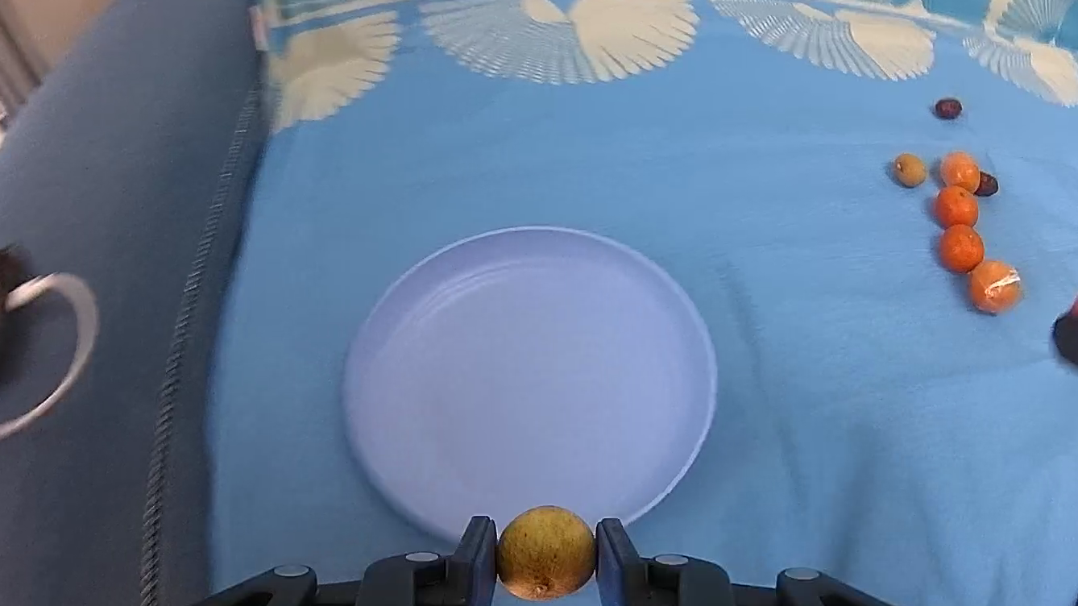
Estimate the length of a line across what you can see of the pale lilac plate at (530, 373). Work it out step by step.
Real size ≈ 20.7 cm
Edges: (341, 397), (716, 361)
Size in pixels = √((716 - 341)² + (397 - 361)²) = 377 px
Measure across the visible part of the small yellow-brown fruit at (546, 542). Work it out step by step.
Real size ≈ 2.2 cm
Edges: (546, 506), (546, 600)
Size in pixels = 600 - 506 = 94 px
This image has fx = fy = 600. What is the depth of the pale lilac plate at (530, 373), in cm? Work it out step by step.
Distance from the camera = focal length × real size / size in pixels = 600 × 20.7 / 377 = 32.9 cm
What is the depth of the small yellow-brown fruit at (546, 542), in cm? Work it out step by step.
Distance from the camera = focal length × real size / size in pixels = 600 × 2.2 / 94 = 14.0 cm
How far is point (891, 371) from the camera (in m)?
0.338
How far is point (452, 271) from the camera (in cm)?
36.6
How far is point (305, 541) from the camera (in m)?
0.301
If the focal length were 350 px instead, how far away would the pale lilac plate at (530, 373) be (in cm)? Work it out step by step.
Distance from the camera = focal length × real size / size in pixels = 350 × 20.7 / 377 = 19.2 cm
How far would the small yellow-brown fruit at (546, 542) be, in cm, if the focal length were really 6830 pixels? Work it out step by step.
Distance from the camera = focal length × real size / size in pixels = 6830 × 2.2 / 94 = 159.9 cm
